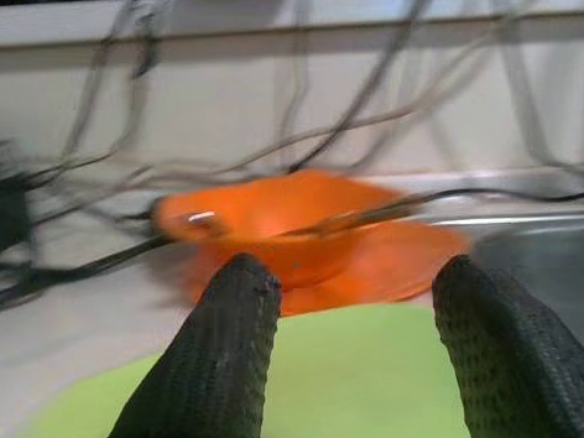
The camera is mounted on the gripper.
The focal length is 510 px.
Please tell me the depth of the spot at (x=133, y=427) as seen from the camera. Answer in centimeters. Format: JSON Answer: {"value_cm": 6.0}
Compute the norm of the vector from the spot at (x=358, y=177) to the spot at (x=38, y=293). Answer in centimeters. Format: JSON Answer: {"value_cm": 34.9}
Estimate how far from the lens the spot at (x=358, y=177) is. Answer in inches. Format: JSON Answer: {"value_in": 22.9}
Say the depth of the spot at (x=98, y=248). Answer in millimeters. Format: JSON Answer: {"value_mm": 491}
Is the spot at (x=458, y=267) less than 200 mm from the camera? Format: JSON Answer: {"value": true}
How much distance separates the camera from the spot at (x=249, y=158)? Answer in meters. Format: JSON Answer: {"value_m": 0.562}
